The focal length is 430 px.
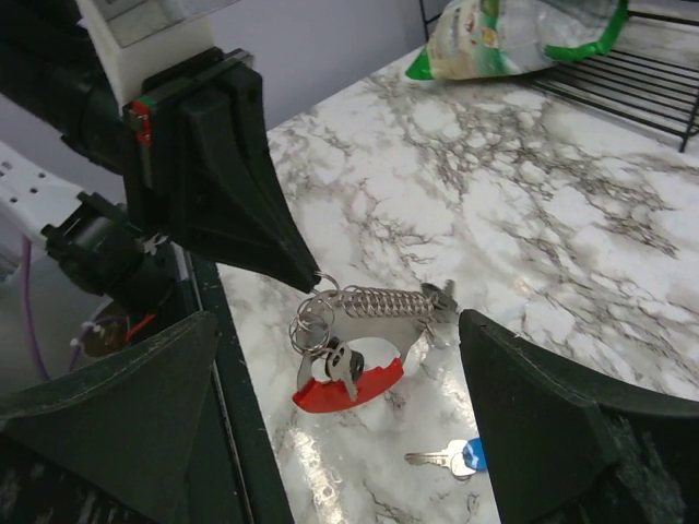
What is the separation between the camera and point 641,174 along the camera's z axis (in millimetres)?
422

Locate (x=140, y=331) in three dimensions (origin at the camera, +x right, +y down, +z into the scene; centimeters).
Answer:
(-24.8, 7.8, 49.9)

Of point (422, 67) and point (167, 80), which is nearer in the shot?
point (167, 80)

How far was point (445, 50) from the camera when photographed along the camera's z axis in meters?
0.574

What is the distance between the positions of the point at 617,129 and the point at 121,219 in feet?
1.782

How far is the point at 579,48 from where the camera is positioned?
472 mm

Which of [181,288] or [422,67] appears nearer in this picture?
[181,288]

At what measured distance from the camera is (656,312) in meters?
0.334

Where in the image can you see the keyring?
(377, 301)

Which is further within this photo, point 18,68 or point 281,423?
point 281,423

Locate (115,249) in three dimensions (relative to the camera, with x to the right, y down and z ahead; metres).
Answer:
(-0.242, -0.015, 0.434)

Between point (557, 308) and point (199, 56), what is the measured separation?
32.5 centimetres

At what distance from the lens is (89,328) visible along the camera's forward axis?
21.23 inches

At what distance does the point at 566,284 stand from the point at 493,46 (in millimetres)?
343

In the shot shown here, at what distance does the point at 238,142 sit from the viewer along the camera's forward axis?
0.211 meters

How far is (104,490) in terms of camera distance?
8.2 cm

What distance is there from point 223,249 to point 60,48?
0.124 meters

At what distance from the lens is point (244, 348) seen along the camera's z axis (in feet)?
1.453
